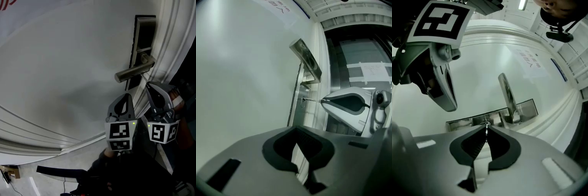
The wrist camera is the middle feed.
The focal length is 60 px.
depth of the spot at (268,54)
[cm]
10.5 centimeters.
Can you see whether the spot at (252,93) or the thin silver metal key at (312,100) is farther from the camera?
The thin silver metal key at (312,100).
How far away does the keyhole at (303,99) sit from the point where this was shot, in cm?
18.4 centimeters.
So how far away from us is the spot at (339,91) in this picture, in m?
0.119 meters.
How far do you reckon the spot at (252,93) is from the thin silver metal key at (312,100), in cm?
17.8 centimeters.
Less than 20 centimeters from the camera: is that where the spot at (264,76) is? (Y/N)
Y.
